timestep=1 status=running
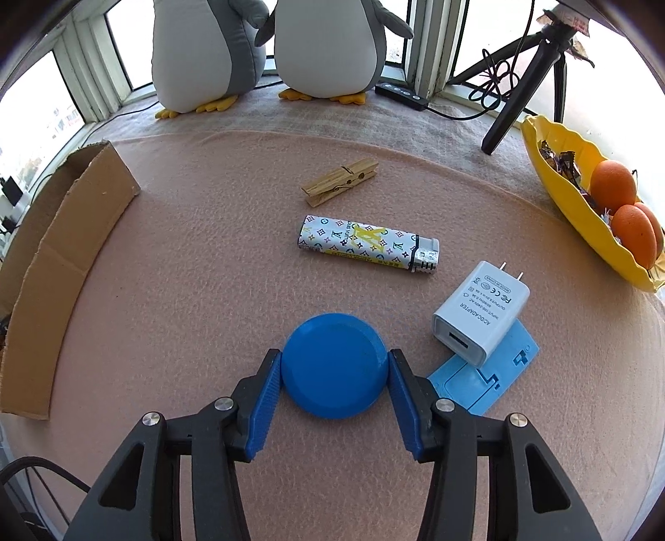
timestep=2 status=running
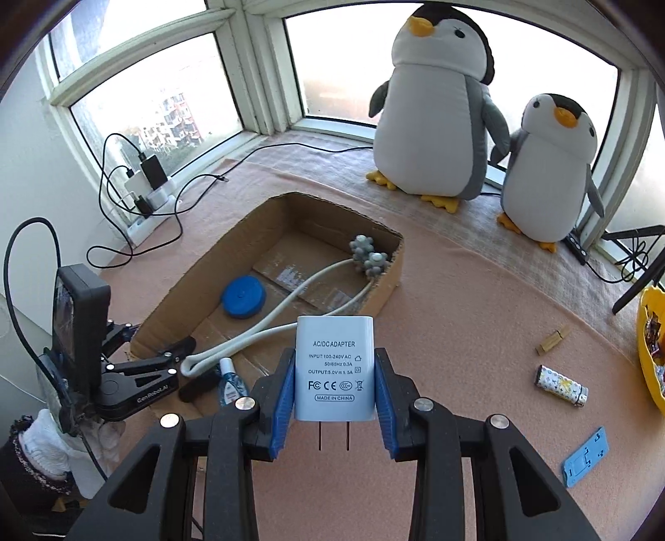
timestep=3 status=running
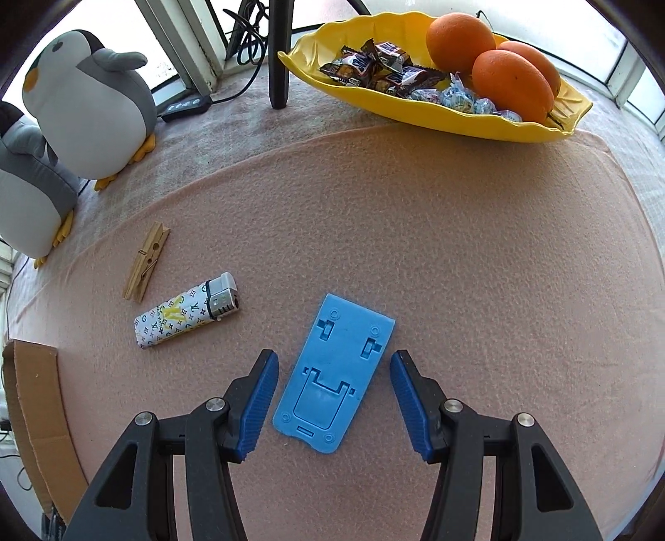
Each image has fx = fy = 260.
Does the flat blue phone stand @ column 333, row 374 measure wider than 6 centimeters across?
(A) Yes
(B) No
B
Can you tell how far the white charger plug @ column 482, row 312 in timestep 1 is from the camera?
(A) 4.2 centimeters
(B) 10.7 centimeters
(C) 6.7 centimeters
B
